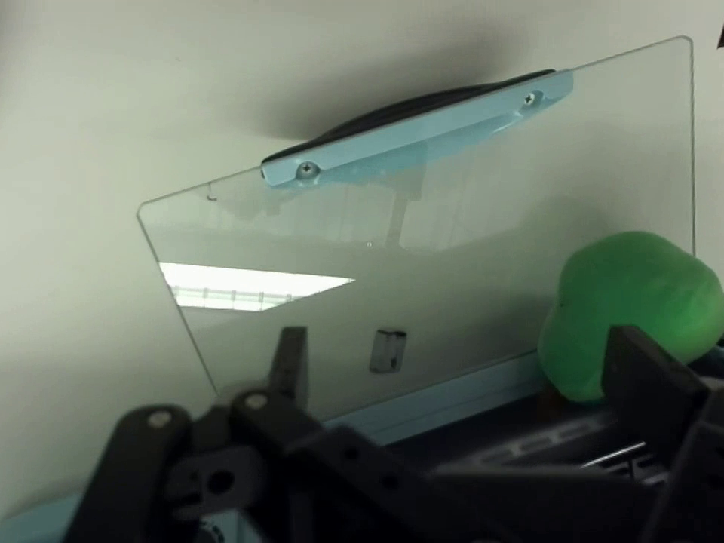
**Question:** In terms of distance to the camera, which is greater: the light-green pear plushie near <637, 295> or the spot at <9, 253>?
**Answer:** the spot at <9, 253>

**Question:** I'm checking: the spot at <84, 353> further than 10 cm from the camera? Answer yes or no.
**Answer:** yes

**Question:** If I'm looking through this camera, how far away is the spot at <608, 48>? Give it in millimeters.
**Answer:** 285 mm

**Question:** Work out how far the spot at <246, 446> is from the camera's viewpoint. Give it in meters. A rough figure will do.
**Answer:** 0.11 m

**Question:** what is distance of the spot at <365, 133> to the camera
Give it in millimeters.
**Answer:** 223 mm

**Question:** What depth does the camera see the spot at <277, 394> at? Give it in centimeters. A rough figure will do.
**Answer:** 12 cm

